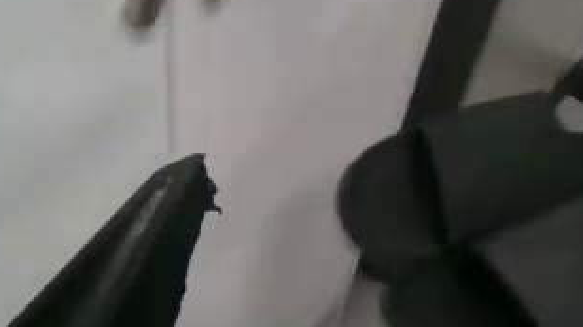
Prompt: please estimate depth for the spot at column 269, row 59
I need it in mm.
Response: Close to 401 millimetres.

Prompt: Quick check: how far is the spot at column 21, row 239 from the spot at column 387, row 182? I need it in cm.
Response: It's about 17.4 centimetres.

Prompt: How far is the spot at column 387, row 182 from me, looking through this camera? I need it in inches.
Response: Looks like 11.5 inches.

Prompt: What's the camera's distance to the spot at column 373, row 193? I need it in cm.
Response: Roughly 29.1 centimetres from the viewpoint.

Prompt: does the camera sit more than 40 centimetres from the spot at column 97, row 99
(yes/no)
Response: no

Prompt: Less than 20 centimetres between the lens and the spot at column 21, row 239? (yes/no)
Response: no

